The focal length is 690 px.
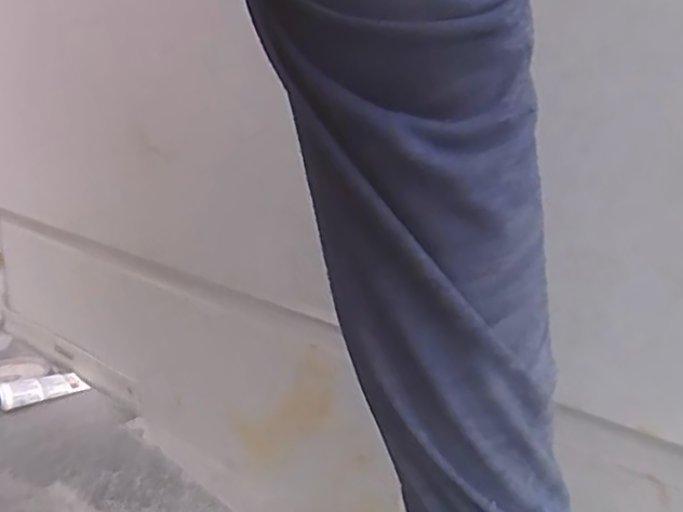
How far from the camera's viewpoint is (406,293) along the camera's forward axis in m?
0.245

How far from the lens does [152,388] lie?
69.7 centimetres

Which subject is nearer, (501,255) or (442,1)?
(442,1)

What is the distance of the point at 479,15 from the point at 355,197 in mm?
70

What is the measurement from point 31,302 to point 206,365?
1.190 feet

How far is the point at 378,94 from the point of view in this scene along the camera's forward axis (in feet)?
0.714

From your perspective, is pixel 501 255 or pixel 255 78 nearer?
pixel 501 255

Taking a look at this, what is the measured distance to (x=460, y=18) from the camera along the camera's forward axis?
0.674 ft

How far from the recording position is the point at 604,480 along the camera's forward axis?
37.7cm

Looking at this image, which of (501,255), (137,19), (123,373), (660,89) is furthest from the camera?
(123,373)

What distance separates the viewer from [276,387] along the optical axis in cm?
56.5

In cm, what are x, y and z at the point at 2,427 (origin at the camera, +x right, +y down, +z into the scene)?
(-35.7, 18.1, 71.6)

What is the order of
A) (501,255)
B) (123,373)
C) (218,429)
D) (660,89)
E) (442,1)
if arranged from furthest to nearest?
(123,373) > (218,429) > (660,89) > (501,255) > (442,1)

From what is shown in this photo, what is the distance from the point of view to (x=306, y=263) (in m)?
0.515

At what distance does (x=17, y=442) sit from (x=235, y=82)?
1.439ft

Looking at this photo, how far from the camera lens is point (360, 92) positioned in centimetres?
21.8

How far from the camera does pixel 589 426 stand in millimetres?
373

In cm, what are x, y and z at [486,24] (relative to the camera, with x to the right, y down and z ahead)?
(4.4, -7.0, 21.0)

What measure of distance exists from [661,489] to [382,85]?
26.9cm

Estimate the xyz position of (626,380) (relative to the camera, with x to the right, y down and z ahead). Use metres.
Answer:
(0.145, 0.064, 0.357)

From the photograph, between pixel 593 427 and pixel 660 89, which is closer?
pixel 660 89

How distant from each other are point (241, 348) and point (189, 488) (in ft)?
0.454

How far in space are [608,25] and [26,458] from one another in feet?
2.041
